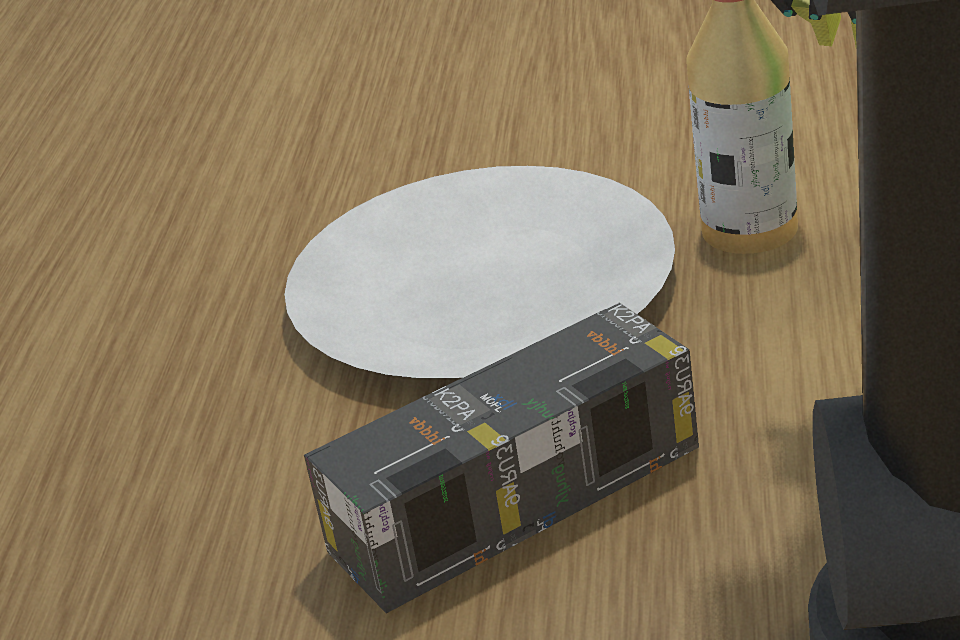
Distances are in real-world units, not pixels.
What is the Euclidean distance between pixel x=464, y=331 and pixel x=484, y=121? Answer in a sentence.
Pixel x=484, y=121 lies at a distance from pixel x=464, y=331 of about 0.30 meters.
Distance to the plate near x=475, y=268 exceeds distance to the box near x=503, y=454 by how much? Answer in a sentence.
In this image, the plate near x=475, y=268 is behind the box near x=503, y=454 by roughly 0.27 meters.
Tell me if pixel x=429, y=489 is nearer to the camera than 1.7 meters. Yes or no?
Yes.
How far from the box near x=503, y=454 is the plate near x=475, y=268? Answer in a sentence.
Measured in 3D, the distance from the plate near x=475, y=268 to the box near x=503, y=454 is 0.29 meters.
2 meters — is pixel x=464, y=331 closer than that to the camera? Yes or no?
Yes.
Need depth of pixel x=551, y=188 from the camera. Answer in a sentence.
Pixel x=551, y=188 sits 1.34 meters from the camera.
